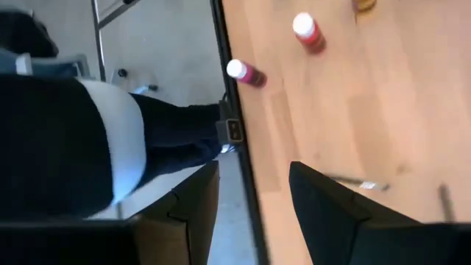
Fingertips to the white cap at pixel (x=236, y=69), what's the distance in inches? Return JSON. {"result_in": 12}
